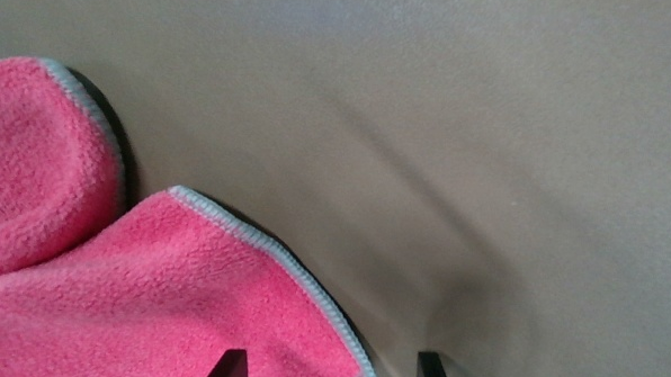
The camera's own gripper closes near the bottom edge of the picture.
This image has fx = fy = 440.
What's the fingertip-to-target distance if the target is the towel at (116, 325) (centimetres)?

The fingertips are 9 cm from the towel at (116, 325).

